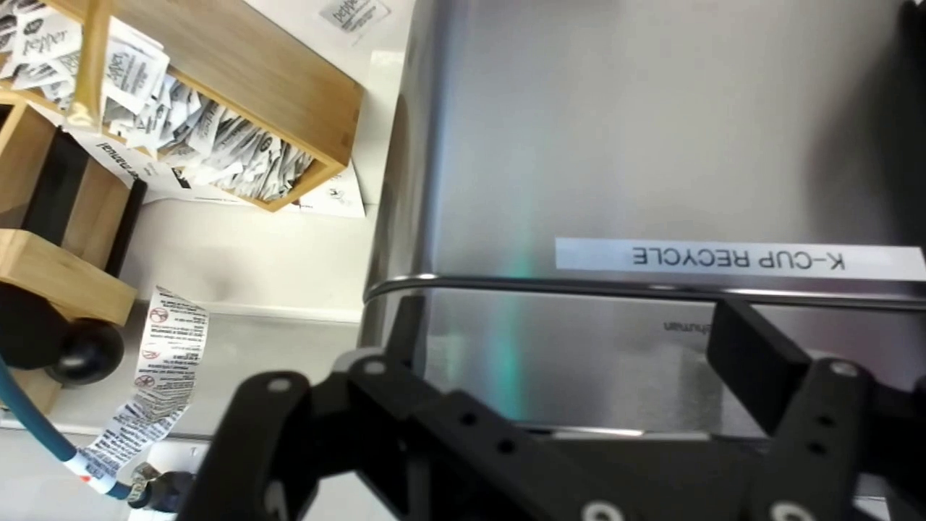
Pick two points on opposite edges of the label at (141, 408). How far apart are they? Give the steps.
Physical size ≈ 12.4 cm
Endpoints: (106, 482), (192, 305)
Size in pixels = √((192 − 106)² + (482 − 305)²) = 197 px
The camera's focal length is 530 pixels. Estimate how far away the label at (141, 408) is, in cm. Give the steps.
Distance from the camera = focal length × physical size ÷ size in pixels = 530 × 12.4 ÷ 197 = 33.4 cm
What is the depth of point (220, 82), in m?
0.260
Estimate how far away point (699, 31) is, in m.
0.221
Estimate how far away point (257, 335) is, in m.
0.428
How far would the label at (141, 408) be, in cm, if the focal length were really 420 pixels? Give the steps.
Distance from the camera = focal length × physical size ÷ size in pixels = 420 × 12.4 ÷ 197 = 26.4 cm
